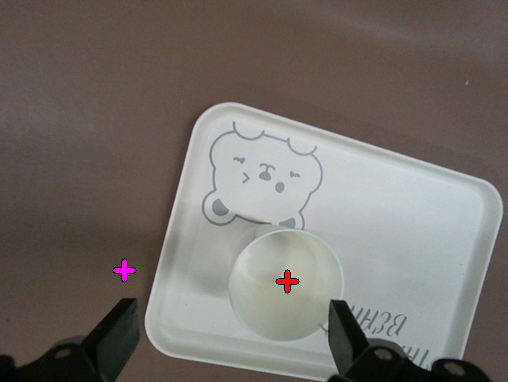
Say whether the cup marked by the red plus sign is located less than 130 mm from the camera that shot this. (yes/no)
No.

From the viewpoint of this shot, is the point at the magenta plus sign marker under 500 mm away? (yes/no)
Yes.

